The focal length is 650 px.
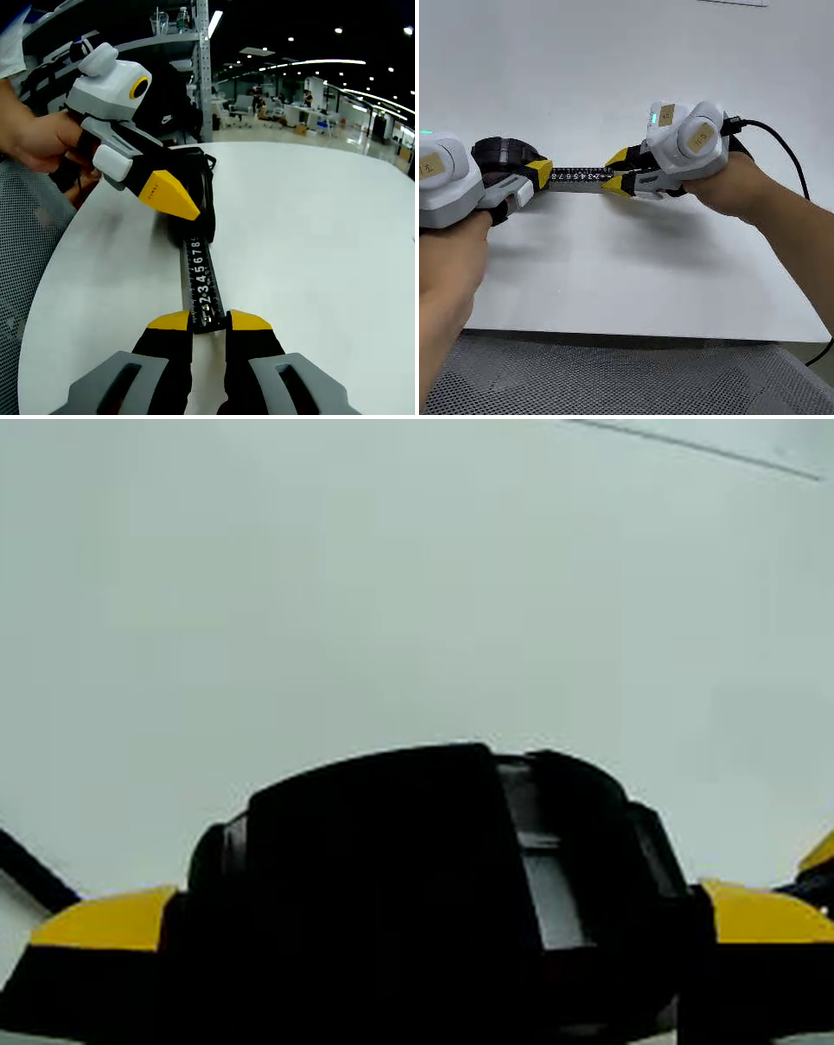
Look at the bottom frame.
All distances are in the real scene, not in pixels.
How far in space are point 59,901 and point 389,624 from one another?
0.15 metres

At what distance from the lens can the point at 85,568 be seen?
0.23 m

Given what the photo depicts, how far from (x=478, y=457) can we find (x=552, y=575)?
11.2 cm

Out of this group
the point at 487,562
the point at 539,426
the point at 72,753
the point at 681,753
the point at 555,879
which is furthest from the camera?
the point at 539,426

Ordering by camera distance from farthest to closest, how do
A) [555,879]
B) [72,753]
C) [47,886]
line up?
[72,753], [47,886], [555,879]

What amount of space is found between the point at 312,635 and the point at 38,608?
0.344ft

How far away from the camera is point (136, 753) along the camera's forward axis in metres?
0.18

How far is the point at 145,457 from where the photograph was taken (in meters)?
0.29

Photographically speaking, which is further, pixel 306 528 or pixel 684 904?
pixel 306 528

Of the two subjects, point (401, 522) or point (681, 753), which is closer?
point (681, 753)

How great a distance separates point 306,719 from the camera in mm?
204

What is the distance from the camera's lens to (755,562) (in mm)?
332

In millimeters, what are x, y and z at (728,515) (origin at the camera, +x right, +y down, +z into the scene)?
(200, -132, 367)

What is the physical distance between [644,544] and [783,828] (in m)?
0.18

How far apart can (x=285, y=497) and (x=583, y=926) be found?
0.838 ft

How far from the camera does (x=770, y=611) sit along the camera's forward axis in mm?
299

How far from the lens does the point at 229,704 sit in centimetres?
20.2

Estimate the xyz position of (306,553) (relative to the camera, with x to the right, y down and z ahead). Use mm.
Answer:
(-47, -73, 259)

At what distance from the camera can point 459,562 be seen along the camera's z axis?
27.5 centimetres

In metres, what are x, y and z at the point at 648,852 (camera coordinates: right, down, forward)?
(0.035, 0.020, 0.097)

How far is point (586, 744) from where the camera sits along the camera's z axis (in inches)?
8.58

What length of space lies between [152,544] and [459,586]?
5.10 inches
